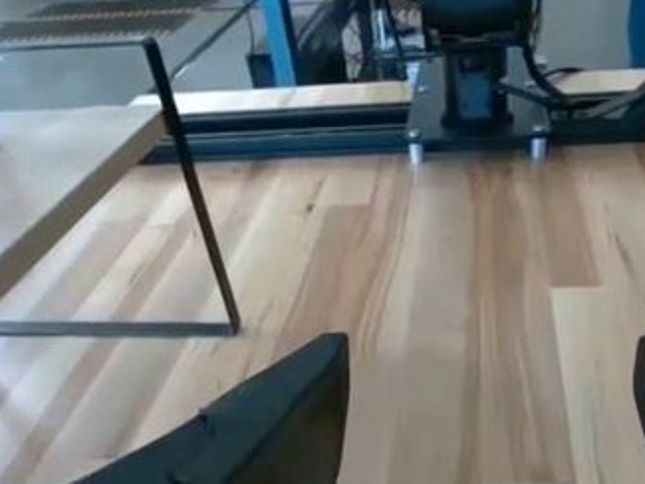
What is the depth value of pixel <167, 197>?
22.8 inches, roughly.
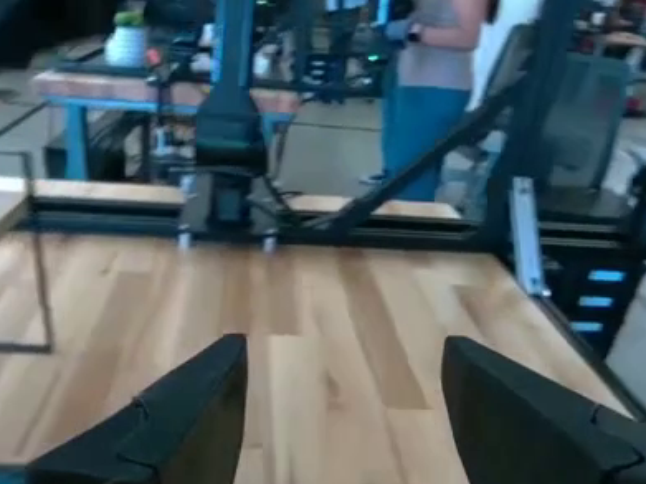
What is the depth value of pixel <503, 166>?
27.1 inches, roughly.
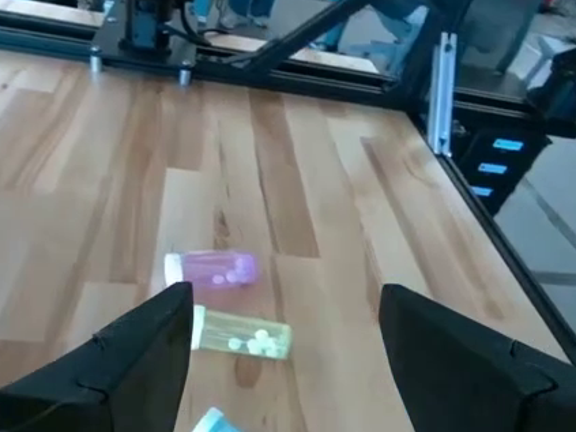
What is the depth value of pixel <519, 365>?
2.7 inches, roughly.
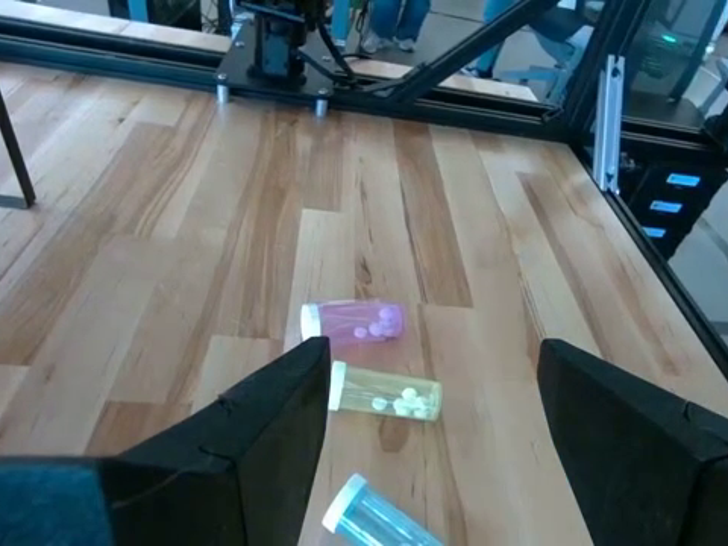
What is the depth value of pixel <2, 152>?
16.3 inches, roughly.
